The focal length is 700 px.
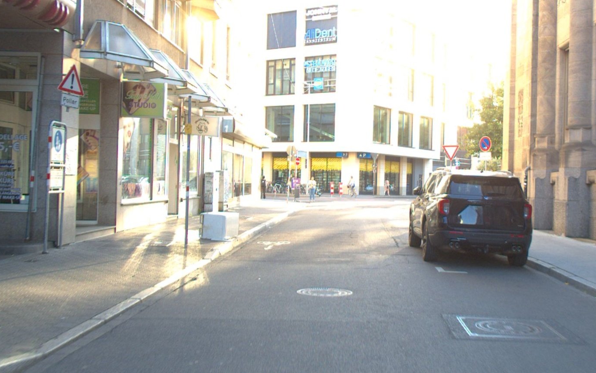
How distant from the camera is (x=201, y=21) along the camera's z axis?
25.0 meters

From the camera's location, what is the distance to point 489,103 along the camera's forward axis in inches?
2312

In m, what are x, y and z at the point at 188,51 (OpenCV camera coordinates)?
(-3.51, -4.12, 22.57)

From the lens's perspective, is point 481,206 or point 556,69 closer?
point 481,206

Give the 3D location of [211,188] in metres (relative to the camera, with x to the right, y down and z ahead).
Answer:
(-3.16, 0.06, 25.82)

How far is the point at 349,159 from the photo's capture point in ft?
214

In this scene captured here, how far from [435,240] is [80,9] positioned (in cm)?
797

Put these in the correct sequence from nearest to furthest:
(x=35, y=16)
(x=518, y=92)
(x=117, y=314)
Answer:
(x=117, y=314) < (x=35, y=16) < (x=518, y=92)

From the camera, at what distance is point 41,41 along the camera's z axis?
1325 centimetres

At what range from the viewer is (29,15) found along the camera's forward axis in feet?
37.5

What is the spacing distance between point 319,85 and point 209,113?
41061 millimetres

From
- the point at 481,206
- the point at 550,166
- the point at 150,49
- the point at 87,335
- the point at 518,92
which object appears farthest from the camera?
the point at 518,92

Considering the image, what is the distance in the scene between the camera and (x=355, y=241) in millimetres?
17044

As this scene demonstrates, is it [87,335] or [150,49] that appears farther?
[150,49]

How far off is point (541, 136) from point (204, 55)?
12077 millimetres

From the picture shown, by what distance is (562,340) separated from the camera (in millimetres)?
6877

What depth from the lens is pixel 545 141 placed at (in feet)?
71.3

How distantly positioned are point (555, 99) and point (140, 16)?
12735 mm

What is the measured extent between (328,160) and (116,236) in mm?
52332

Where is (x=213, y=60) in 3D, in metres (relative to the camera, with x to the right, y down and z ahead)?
(-3.36, -4.79, 27.96)

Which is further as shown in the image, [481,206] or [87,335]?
[481,206]

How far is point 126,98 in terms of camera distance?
654 inches

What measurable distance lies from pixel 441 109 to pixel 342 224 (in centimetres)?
5684
